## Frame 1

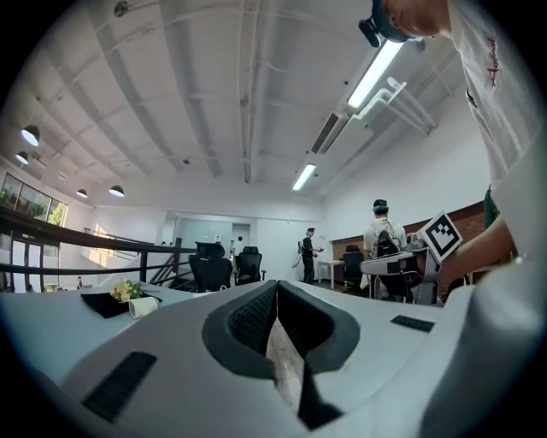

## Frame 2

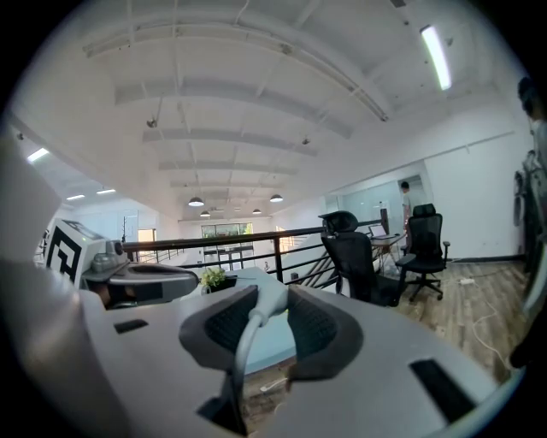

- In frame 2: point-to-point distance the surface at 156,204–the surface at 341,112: 7.03 m
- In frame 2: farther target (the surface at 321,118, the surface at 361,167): the surface at 361,167
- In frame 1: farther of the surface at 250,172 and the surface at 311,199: the surface at 311,199
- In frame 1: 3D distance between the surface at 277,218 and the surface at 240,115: 3.16 m
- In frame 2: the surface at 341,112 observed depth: 2.40 m
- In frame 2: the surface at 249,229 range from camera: 6.51 m
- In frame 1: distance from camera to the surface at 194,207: 3.94 m
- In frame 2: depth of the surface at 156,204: 4.20 m
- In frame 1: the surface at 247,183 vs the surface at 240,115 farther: the surface at 247,183
